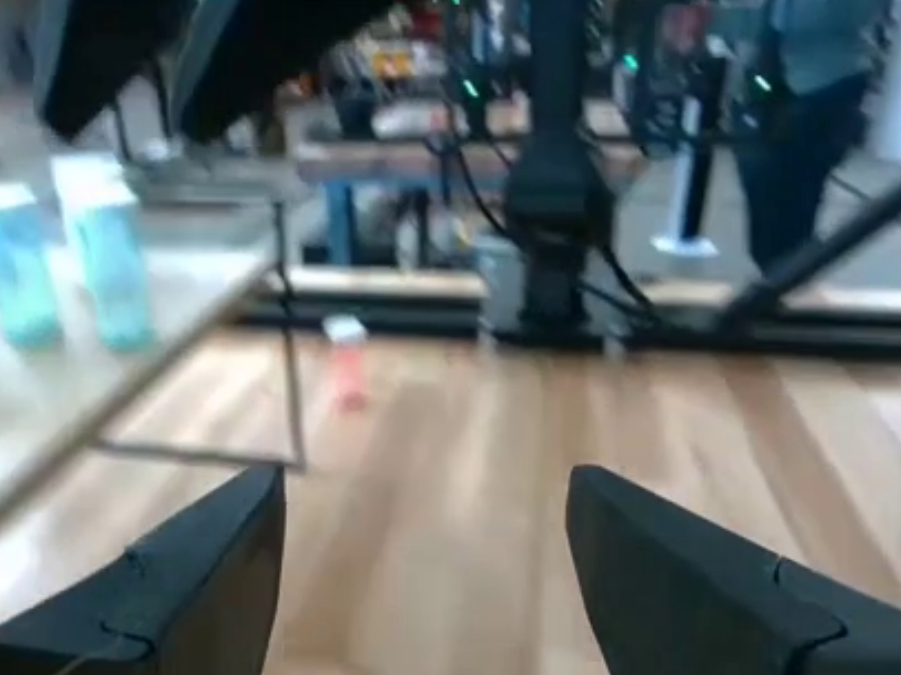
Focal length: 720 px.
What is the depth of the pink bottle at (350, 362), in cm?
56.2
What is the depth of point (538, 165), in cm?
58.7
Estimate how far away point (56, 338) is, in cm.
31.0
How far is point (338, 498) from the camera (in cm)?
44.7
